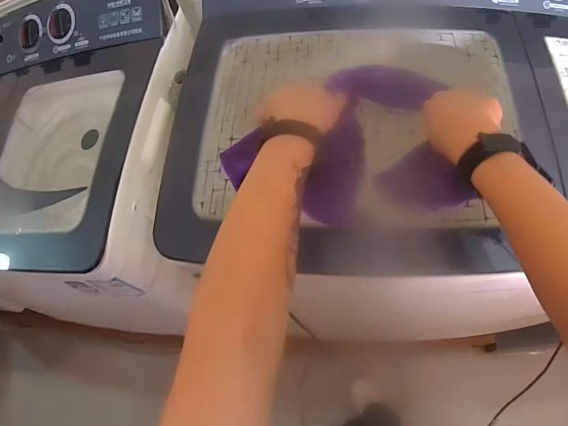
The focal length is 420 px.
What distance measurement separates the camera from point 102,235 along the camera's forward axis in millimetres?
531

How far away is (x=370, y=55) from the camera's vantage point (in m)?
0.55

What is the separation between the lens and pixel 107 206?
547 millimetres

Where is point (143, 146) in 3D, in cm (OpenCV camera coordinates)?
(-22.3, -10.1, 62.5)

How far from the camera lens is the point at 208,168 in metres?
0.53

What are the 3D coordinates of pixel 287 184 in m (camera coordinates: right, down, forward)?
(0.003, -0.023, 0.348)

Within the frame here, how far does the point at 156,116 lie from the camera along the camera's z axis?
2.129 ft

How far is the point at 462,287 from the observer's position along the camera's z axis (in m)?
1.11

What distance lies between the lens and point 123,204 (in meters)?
0.58

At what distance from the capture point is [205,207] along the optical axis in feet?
1.68

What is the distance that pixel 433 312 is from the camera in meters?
1.16

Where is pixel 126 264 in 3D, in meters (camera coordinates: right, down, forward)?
(-0.243, 0.076, 0.605)
